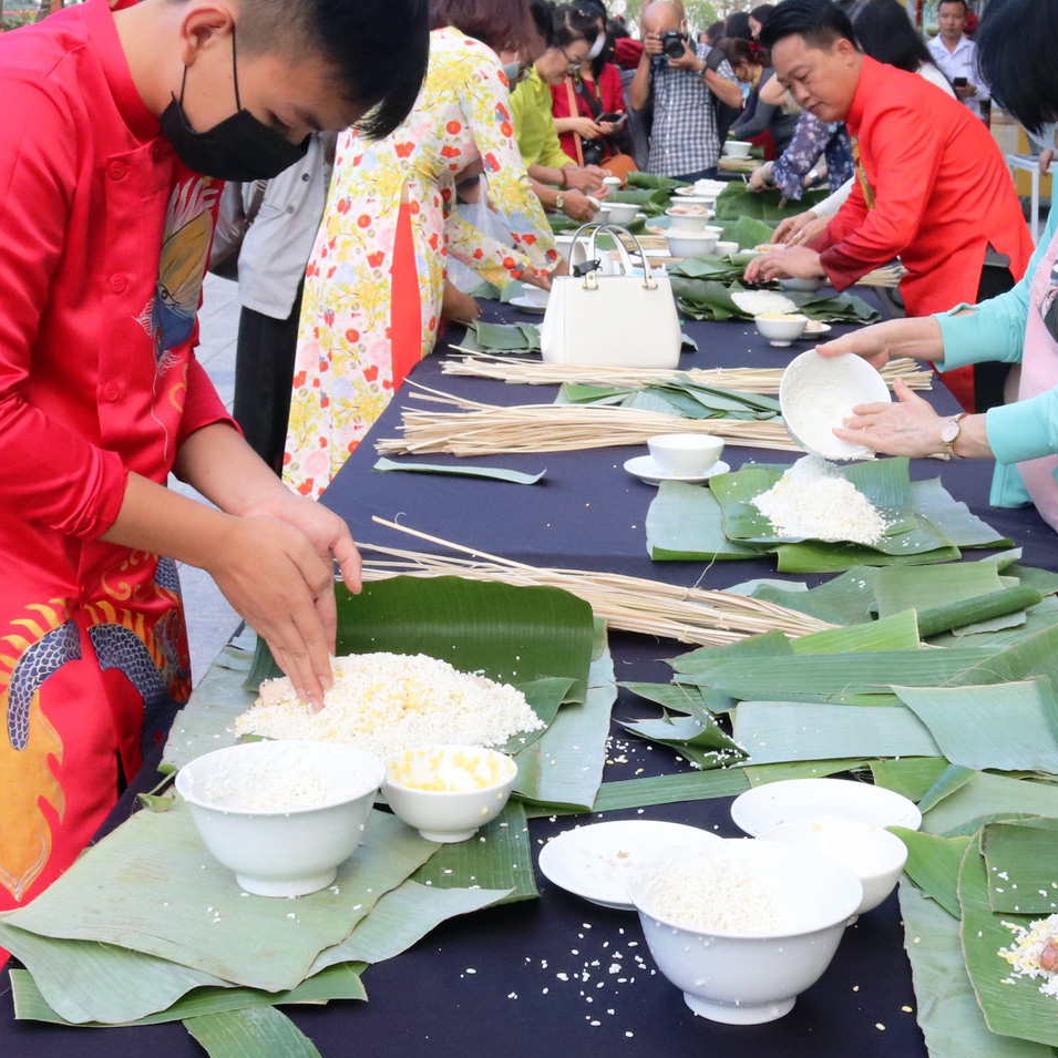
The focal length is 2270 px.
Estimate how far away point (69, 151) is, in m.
2.195
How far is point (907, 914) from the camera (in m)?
2.012
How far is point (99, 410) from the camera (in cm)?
230.0
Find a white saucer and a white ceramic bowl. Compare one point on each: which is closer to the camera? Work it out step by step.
White saucer: pixel (613, 856), depth ~ 205.8 cm
White ceramic bowl: pixel (755, 958), depth ~ 184.0 cm
Compare the depths: 184.0 < 205.8
Closer to the camera: white ceramic bowl
